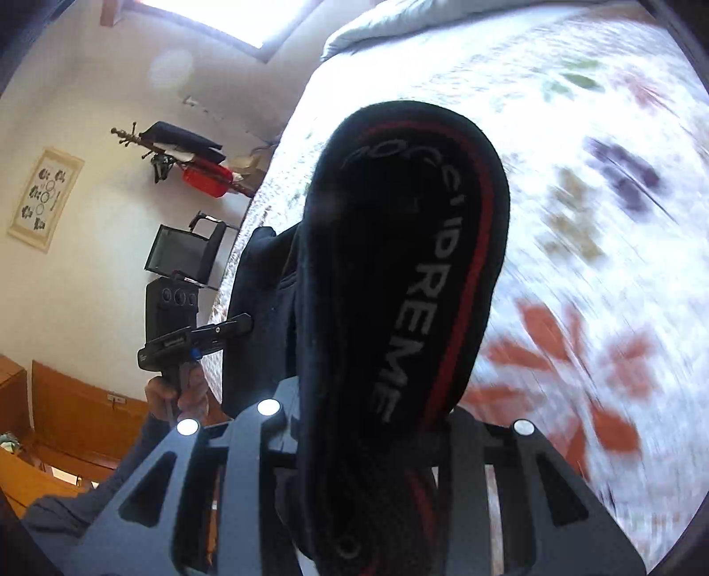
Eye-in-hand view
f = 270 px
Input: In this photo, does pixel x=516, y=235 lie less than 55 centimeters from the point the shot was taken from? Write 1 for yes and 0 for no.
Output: 1
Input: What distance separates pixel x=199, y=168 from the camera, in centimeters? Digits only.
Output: 192.1
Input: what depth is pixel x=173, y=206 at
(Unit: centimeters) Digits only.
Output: 203.9
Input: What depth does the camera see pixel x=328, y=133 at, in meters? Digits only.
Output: 0.760
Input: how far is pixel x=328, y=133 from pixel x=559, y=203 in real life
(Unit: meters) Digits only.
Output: 0.756
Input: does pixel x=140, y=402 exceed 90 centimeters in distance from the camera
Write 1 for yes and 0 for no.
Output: 1
